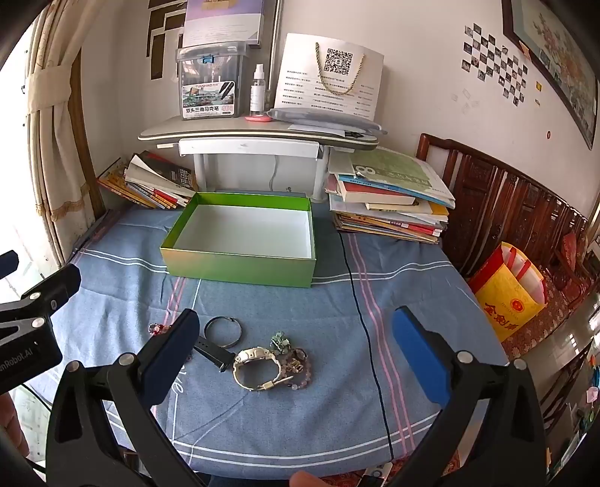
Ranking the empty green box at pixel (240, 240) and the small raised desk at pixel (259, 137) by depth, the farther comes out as the empty green box.
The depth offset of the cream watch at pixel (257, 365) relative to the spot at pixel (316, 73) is -10.7 cm.
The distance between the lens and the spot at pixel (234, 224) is 53.7 cm.
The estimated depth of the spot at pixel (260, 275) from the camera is 39.3 cm.
